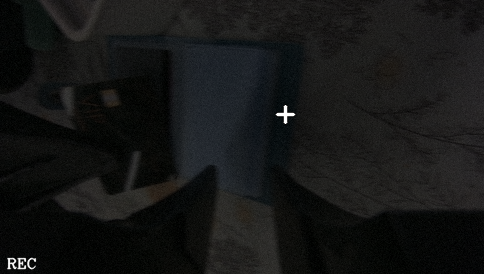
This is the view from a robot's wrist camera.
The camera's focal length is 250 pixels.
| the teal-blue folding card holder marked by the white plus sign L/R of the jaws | right |
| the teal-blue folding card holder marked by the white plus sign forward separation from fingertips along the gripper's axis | 3 cm |
